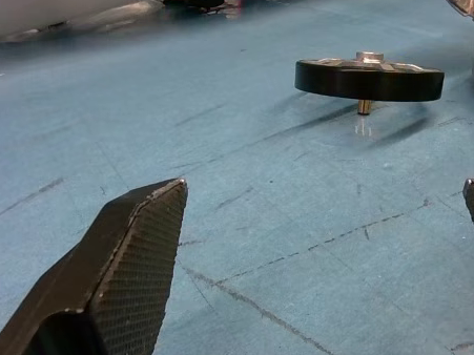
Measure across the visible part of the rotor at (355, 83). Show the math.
Physical span ≈ 8.0 cm
Edge pixels: (294, 83), (442, 83)
Apparent span = 442 − 294 = 148 px
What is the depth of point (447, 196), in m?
0.18
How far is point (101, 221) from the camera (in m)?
0.08
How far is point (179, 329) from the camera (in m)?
0.13
